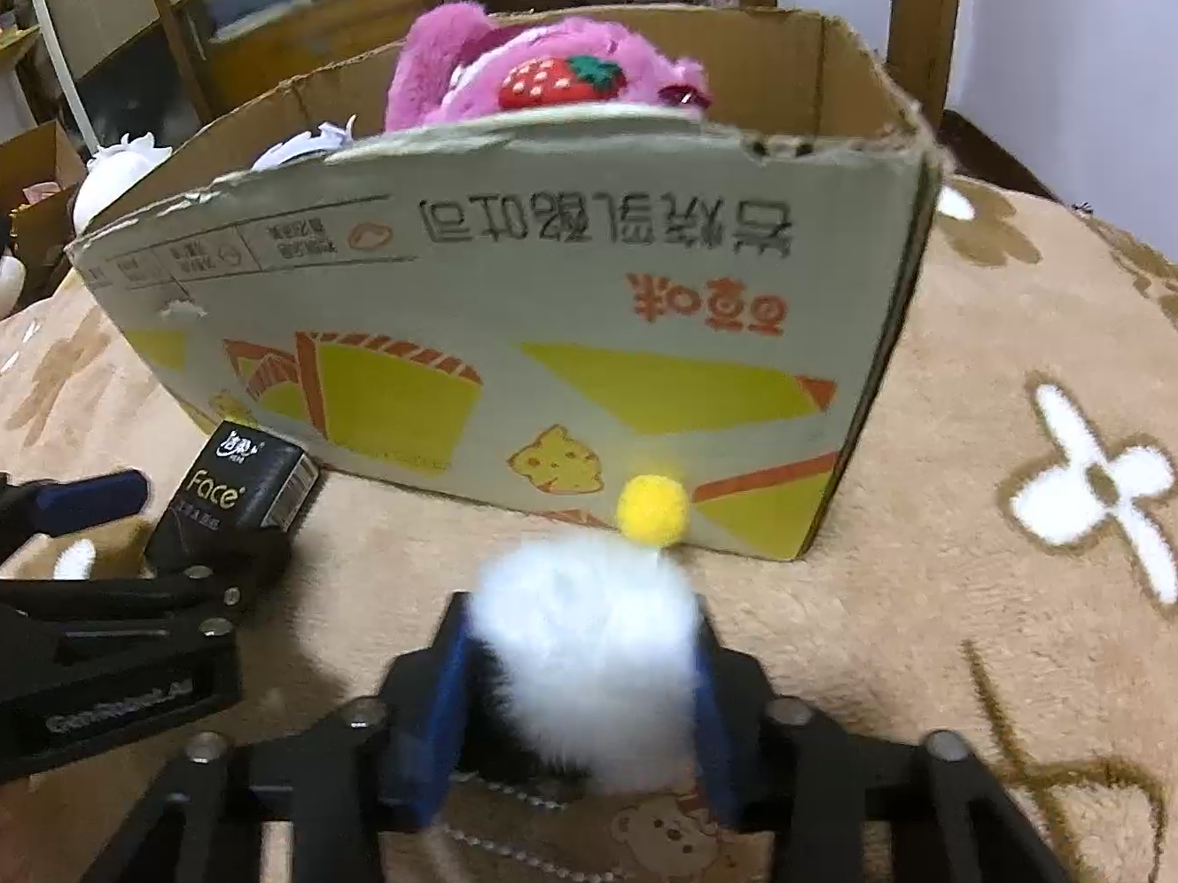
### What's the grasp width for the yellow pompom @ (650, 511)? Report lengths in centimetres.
1.6 cm

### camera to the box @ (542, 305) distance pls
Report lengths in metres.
0.088 m

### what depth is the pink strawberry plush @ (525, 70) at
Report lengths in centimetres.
7.0 cm

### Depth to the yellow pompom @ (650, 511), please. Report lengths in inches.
4.5 in

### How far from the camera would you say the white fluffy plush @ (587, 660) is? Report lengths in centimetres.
9.6 cm

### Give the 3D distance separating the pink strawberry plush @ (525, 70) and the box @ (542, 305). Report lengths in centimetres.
4.1 cm

